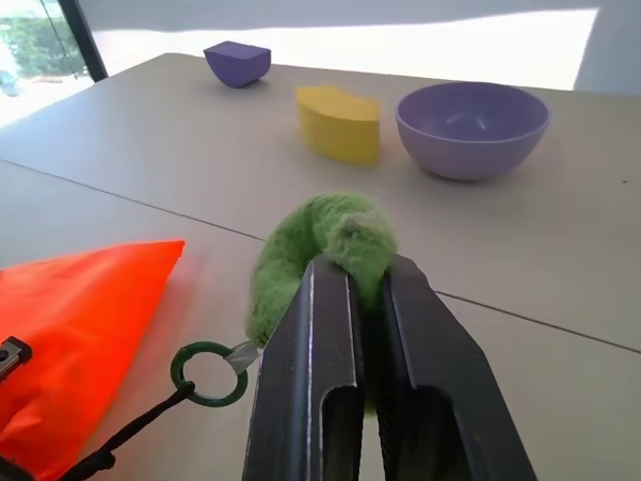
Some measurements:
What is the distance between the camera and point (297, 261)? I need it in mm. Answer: 113 mm from the camera.
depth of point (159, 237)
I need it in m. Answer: It's roughly 0.371 m from the lens.
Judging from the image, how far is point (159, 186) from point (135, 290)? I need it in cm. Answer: 18.7 cm or so.
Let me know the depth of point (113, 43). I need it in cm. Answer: It's roughly 101.3 cm from the lens.
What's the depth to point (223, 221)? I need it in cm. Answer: I'd estimate 37.8 cm.
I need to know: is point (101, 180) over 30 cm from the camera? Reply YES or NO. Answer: YES.
